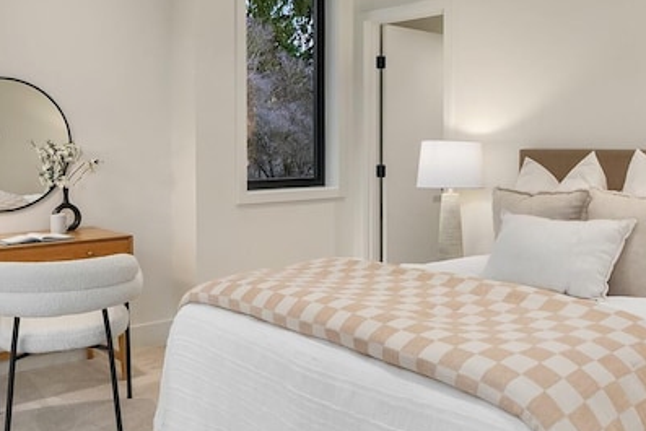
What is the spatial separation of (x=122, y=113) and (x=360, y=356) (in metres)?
2.87

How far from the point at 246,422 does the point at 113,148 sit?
98.4 inches

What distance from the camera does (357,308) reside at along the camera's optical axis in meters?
2.11

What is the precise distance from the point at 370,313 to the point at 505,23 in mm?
2486

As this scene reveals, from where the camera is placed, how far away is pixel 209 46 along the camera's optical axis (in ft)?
14.2

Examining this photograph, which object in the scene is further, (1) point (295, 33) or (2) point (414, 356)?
(1) point (295, 33)

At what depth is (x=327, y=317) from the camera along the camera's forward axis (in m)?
2.08

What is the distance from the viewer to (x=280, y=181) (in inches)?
192

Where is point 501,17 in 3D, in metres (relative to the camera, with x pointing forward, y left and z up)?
(4.00, -0.98, 1.08)

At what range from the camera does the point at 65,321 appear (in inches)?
125

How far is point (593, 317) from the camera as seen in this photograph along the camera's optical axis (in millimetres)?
1973

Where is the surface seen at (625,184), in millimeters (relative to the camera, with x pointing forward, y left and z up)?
(3101, -1292, 131)

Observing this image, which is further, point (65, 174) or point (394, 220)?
point (394, 220)

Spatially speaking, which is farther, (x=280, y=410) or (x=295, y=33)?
(x=295, y=33)

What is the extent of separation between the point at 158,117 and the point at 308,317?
106 inches

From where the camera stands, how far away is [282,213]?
4.75 m

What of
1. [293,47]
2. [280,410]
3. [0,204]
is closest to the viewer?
[280,410]

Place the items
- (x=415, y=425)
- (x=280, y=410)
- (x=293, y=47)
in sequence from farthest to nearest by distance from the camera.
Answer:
(x=293, y=47) → (x=280, y=410) → (x=415, y=425)

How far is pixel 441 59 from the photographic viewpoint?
521 centimetres

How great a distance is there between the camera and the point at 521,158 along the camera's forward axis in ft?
12.8

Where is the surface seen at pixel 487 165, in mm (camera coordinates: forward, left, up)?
(4142, -923, 283)

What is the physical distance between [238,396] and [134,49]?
2708 millimetres

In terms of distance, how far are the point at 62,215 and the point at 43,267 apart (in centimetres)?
109
